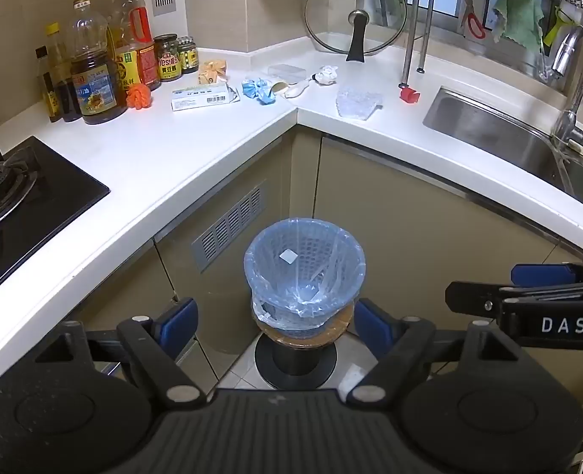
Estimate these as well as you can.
lens-to-steel sink at pixel (531, 144) distance	715 millimeters
depth reading for the tan wrapper at pixel (212, 72)	651 millimeters
camera depth of the white carton at pixel (204, 98)	597 millimeters
nearest pick (the crumpled blue glove at pixel (259, 89), the blue bag at pixel (305, 267))	the crumpled blue glove
viewer distance to the white spoon at pixel (297, 89)	653 millimeters
nearer the camera, the orange scrap at pixel (140, 97) or the spot at pixel (541, 160)	the orange scrap at pixel (140, 97)
camera-nearest of the red clip at pixel (409, 95) and the spot at pixel (366, 252)	the red clip at pixel (409, 95)
the spot at pixel (348, 164) minus the spot at pixel (96, 248) depth	314 millimeters
